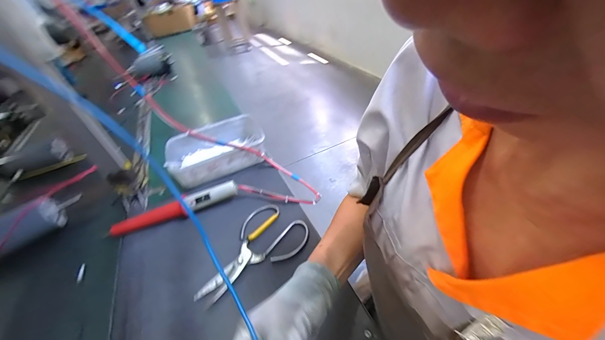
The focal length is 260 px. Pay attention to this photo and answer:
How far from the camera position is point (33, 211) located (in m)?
0.532

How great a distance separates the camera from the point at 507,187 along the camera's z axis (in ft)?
0.491

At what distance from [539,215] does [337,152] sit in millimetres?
1663

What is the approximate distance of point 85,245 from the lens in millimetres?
563

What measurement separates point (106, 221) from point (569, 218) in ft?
2.479

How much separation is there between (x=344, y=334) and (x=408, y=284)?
176 millimetres

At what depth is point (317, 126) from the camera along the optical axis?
210.4 cm

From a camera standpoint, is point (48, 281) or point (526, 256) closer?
point (526, 256)

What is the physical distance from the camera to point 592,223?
4.46 inches

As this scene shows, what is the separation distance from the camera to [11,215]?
0.529 meters

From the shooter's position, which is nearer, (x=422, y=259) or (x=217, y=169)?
(x=422, y=259)

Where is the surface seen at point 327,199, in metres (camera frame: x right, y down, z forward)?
(0.145, 0.170, 1.473)

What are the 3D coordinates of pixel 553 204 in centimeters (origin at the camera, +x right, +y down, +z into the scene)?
(12.5, 1.7, 12.7)

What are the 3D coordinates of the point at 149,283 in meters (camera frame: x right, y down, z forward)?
(-0.254, 0.189, 0.425)

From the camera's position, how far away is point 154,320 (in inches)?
14.88

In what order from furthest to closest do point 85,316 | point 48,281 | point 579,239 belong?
point 48,281 → point 85,316 → point 579,239

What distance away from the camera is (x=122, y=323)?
14.95 inches

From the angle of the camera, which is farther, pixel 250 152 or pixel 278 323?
pixel 250 152

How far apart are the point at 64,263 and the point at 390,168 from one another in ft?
2.261

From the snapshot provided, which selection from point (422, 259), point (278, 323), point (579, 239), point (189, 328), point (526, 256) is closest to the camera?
point (579, 239)

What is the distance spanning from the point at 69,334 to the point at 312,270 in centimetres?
40.6

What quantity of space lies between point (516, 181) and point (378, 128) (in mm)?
124

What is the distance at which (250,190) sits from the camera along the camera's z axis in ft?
1.735
